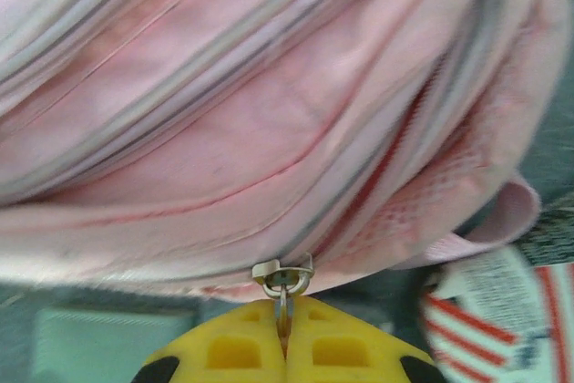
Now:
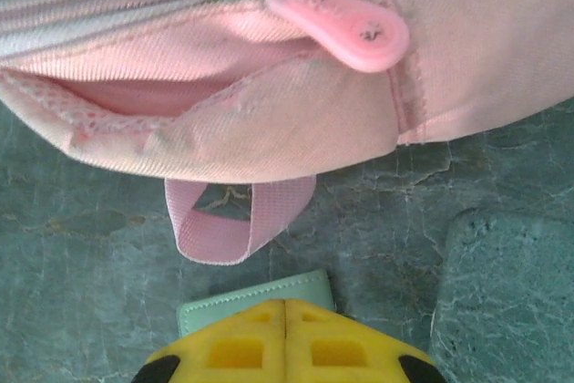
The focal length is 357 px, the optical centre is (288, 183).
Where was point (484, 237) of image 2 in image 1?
hidden
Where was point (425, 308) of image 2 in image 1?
hidden
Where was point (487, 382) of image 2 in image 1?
out of view
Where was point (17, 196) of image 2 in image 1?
out of view
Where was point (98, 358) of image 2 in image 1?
out of view
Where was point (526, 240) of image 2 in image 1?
hidden
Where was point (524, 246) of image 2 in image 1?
hidden
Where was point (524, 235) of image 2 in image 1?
hidden
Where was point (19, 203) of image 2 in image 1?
out of view
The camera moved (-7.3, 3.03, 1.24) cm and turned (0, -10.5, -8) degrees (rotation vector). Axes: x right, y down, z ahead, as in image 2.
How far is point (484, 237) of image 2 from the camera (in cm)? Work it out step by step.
Same point in image 1: hidden, so can't triangulate
Depth: about 11.5 cm
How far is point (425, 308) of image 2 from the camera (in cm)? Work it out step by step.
Same point in image 1: hidden, so can't triangulate
Depth: about 14.5 cm
